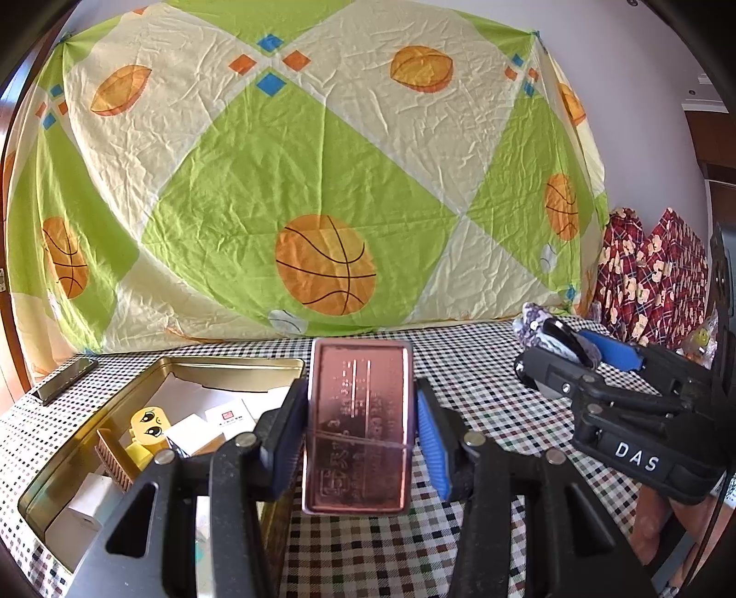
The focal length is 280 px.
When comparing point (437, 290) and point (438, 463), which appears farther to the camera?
point (437, 290)

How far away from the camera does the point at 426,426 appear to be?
0.292 ft

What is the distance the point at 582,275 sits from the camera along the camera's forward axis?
1.834 feet

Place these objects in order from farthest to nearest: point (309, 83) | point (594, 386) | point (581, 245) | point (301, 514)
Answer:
point (581, 245), point (309, 83), point (301, 514), point (594, 386)

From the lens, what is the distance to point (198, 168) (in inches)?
12.93

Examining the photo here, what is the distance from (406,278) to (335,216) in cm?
15.3

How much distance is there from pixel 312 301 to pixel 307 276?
0.136 feet

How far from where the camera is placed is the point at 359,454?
9.2 centimetres

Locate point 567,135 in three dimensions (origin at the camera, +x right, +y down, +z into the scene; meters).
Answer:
(0.529, -0.454, 0.456)

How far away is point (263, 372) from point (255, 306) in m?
0.16

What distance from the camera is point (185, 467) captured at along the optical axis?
0.208 feet

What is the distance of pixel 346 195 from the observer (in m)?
0.40

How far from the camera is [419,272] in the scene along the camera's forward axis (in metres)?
0.46

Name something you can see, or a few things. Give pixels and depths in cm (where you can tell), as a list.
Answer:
- dark flat bar [62,380]
- copper-pink metal case [358,428]: 9.7 cm
- open gold tin [230,366]: 30.2 cm
- checkered tablecloth [488,405]: 28.3 cm

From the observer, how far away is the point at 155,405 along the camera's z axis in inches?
9.82

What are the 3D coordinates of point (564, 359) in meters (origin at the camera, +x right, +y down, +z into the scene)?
(0.109, 0.024, 0.119)

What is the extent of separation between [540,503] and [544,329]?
0.12m

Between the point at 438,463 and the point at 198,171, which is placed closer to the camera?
the point at 438,463
